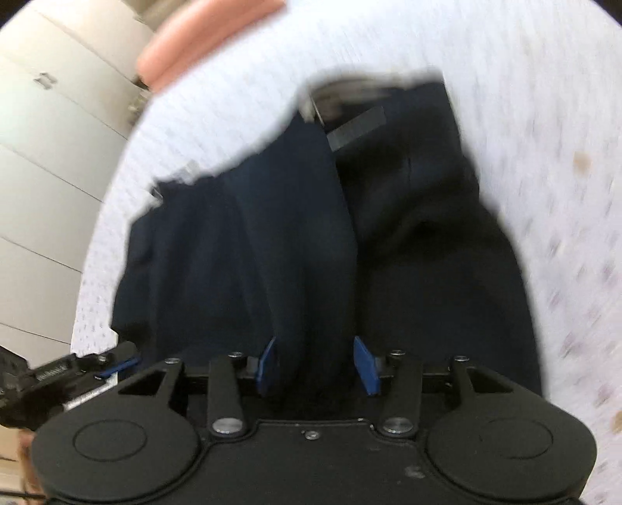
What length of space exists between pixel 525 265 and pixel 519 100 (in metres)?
0.212

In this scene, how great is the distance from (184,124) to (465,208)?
2.092 feet

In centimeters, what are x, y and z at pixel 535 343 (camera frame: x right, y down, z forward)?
(16.2, 5.3, 16.4)

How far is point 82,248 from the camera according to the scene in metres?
1.116

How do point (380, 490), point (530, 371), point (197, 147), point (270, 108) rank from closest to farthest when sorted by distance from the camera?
point (380, 490), point (530, 371), point (270, 108), point (197, 147)

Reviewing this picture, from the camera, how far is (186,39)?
0.686 metres

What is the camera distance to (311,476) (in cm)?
4.5

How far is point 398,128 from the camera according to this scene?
22.3 cm

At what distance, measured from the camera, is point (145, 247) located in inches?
14.59

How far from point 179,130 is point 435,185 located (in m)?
0.617

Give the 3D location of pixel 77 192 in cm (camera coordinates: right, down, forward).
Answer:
(-125.3, -41.7, 109.7)

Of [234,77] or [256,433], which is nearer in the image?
[256,433]

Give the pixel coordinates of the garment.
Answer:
[296,233]

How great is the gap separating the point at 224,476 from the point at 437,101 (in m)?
0.309

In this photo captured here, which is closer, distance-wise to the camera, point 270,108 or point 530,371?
point 530,371

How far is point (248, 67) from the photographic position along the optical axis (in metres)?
0.545

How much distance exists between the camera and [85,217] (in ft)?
3.749

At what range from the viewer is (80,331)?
52.5cm
